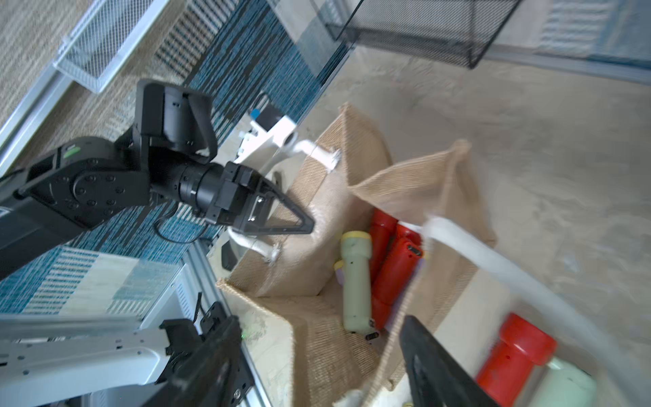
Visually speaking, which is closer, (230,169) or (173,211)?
(230,169)

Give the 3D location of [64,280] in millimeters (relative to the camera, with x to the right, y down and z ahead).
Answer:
(-597, 169, 527)

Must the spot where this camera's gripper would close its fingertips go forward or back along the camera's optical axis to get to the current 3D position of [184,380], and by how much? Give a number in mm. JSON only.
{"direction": "back", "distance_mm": 33}

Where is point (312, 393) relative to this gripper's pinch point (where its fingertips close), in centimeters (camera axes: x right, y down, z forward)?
(-0.9, 9.7, 9.4)

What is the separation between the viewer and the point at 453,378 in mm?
64

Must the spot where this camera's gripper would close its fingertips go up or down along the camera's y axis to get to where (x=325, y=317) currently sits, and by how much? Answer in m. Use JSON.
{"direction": "down", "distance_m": 0.073}

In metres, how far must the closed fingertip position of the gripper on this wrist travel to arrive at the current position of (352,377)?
0.188

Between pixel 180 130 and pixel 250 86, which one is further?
pixel 250 86

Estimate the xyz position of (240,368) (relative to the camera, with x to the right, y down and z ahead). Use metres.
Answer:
(-0.162, 0.310, 0.455)

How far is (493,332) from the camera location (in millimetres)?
294

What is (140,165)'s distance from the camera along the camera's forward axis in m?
0.232

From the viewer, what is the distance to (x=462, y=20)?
0.437 meters

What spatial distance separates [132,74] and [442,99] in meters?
0.594

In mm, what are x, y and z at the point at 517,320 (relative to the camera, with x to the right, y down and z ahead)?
(223, 126, 259)

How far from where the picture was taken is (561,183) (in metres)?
0.308

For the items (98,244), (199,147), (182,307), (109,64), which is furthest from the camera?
(182,307)

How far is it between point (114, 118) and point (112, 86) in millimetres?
55

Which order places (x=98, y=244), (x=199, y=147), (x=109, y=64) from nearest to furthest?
(x=199, y=147) < (x=109, y=64) < (x=98, y=244)

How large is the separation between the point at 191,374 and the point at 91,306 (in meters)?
0.802

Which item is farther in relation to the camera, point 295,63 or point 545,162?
point 295,63

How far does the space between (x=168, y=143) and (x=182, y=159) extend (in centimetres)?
2.5

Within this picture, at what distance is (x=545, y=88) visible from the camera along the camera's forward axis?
0.355 metres

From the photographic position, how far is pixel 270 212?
0.916ft

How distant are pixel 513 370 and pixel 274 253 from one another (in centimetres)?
29.1

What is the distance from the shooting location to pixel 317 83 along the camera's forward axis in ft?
2.269

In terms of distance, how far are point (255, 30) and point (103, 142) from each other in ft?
1.423

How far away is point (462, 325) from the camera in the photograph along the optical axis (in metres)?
0.312
